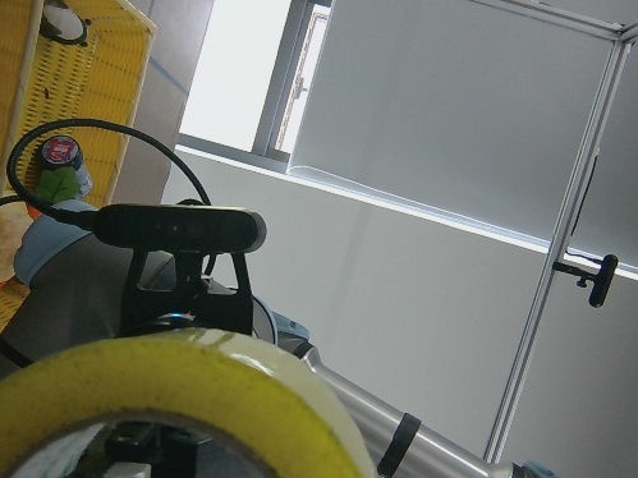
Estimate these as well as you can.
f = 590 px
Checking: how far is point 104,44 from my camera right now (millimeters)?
approximately 755 millimeters
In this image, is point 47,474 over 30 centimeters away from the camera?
no
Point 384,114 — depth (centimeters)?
approximately 231.0 centimeters
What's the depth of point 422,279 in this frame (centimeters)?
approximately 233.0 centimeters
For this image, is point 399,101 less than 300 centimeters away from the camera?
yes
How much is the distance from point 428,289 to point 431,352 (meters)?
approximately 0.255 meters
